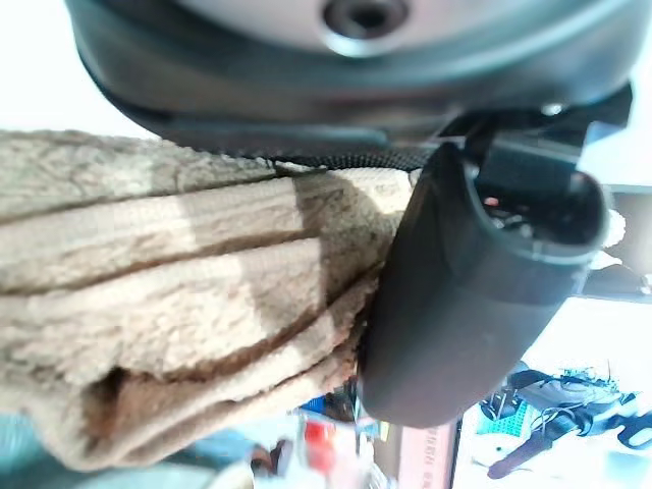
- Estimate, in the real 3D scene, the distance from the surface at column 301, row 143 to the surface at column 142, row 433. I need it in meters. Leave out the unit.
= 0.073
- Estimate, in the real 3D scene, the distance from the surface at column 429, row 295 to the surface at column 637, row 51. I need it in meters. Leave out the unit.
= 0.052
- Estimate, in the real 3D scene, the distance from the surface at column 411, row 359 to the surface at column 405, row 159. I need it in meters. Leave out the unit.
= 0.046
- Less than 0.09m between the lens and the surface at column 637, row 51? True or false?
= True
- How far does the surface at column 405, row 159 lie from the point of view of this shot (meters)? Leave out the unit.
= 0.074
